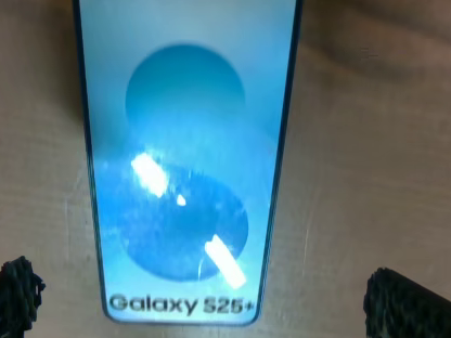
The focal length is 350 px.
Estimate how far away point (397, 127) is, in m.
0.142
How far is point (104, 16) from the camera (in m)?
0.114
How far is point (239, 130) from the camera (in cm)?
13.1
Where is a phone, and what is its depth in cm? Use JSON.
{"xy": [188, 30], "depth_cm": 11.7}
